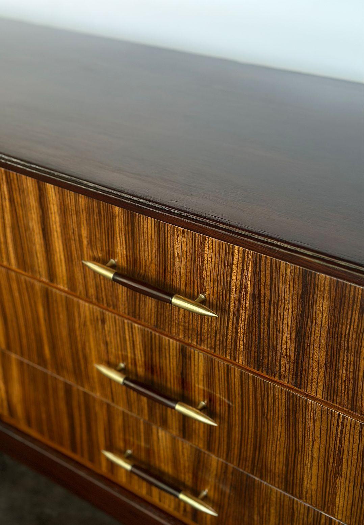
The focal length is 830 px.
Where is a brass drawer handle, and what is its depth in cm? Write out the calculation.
Position in the image: (151, 290)
Endpoints: (83, 262), (217, 315)
Size in pixels = √((217 − 83)² + (315 − 262)²) = 144 px
Real size ≈ 14.9 cm
Distance from the camera = focal length × real size ÷ size in pixels = 830 × 14.9 ÷ 144 = 85.9 cm
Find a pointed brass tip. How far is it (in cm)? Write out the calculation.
Position in the image: (192, 306)
Endpoints: (172, 298), (218, 316)
Size in pixels = √((218 − 172)² + (316 − 298)²) = 49 px
Real size ≈ 5.0 cm
Distance from the camera = focal length × real size ÷ size in pixels = 830 × 5.0 ÷ 49 = 84.7 cm
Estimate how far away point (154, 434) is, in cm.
98.9
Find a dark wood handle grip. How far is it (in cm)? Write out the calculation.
Position in the image: (141, 287)
Endpoints: (112, 275), (171, 299)
Size in pixels = √((171 − 112)² + (299 − 275)²) = 64 px
Real size ≈ 6.6 cm
Distance from the camera = focal length × real size ÷ size in pixels = 830 × 6.6 ÷ 64 = 85.6 cm
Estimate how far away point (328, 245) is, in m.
0.74
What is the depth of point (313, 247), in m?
0.74
